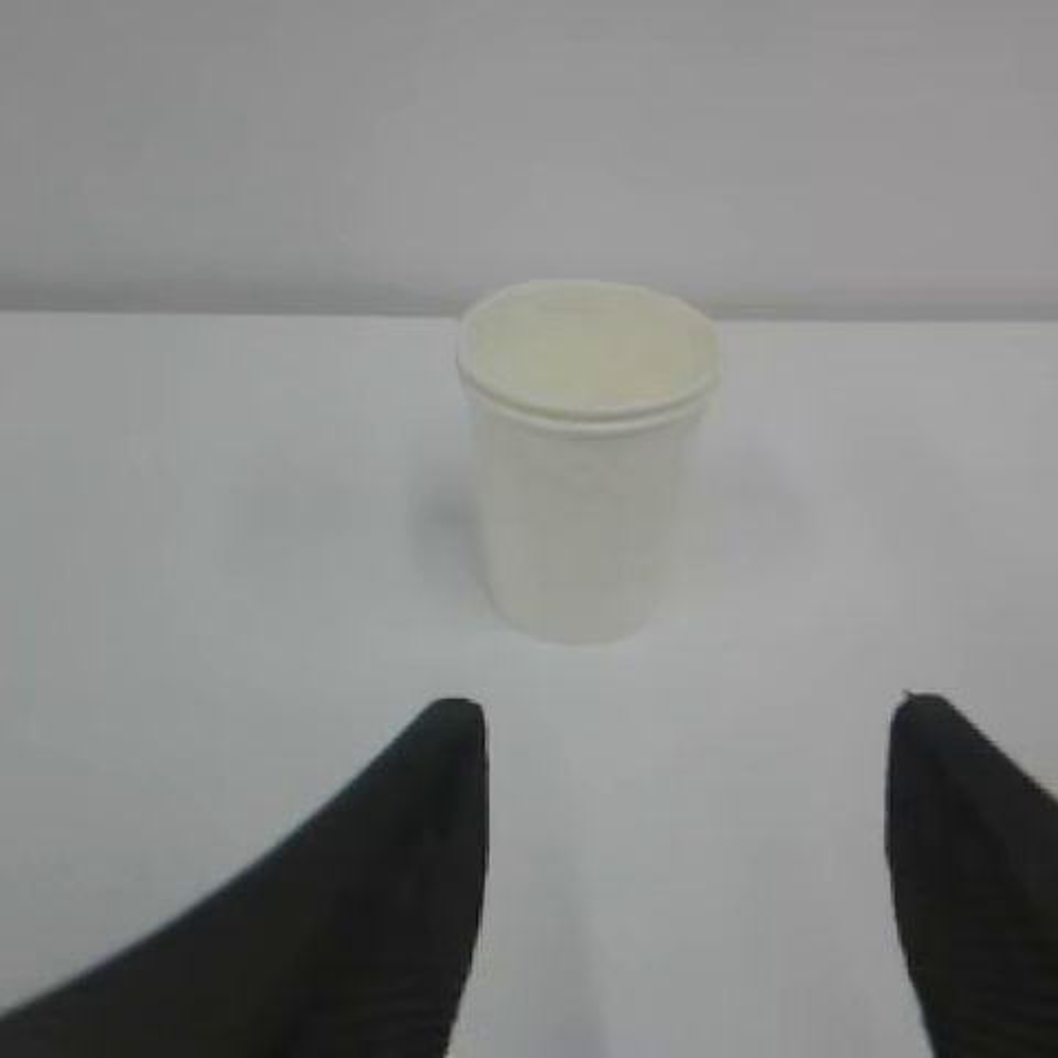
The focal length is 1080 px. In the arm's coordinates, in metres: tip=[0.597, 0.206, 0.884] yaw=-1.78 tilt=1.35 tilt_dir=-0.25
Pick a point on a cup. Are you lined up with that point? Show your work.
Cup: at (589, 375)
Spot straight below the gripper: below the image
Offset right in the image ≈ -0.019 m
Offset up in the image ≈ 0.188 m
Image right, in the arm's axes = (cos(yaw), sin(yaw)) = (cos(-1.78), sin(-1.78)) = (-0.208, -0.978)
Image up, in the arm's axes = (-sin(yaw), cos(yaw)) = (0.978, -0.208)
Move = offset right · image right + offset up · image up = -0.019 · (-0.208, -0.978) + 0.188 · (0.978, -0.208) = (0.188, -0.021) m
Goal = tip + move = (0.597, 0.206) + (0.188, -0.021) = (0.785, 0.185) m
Distance to move = √(0.188² + (-0.021)²) = 0.189 m
Lined up (within 0.02 m)? 0.189 ≥ 0.02, so no
